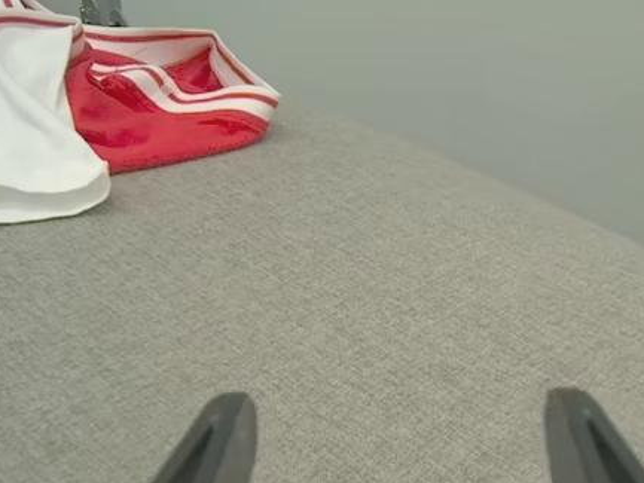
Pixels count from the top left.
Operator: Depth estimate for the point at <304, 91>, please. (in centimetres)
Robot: 79.5 cm
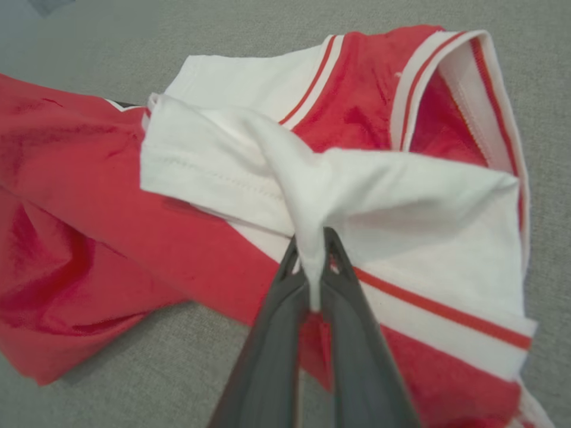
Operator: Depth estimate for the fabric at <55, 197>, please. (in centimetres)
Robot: 13.8 cm
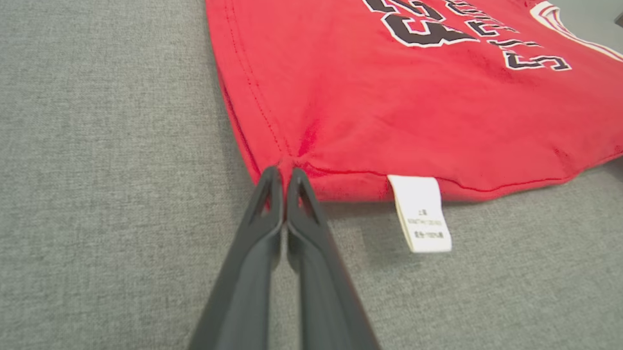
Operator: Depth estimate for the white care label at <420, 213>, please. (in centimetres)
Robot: 12.8 cm
